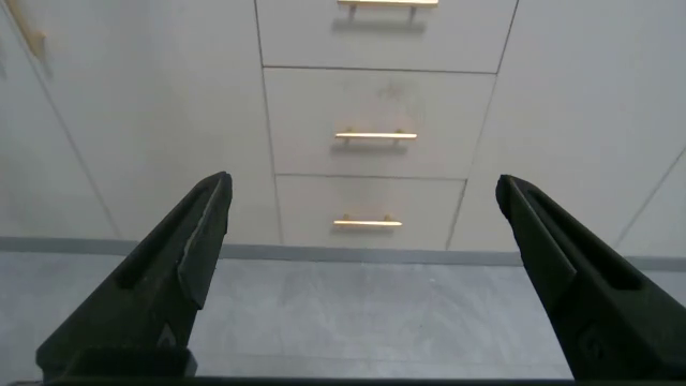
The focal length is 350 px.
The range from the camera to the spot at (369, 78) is 61.7 centimetres.
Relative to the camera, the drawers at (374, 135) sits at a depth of 66.6 centimetres.
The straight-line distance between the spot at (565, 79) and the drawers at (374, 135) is 34.7 centimetres.
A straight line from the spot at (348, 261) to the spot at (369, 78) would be 51.9 centimetres long.
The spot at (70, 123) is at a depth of 68.6 centimetres.
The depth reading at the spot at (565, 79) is 61.9 centimetres.
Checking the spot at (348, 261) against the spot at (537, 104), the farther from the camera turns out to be the spot at (348, 261).
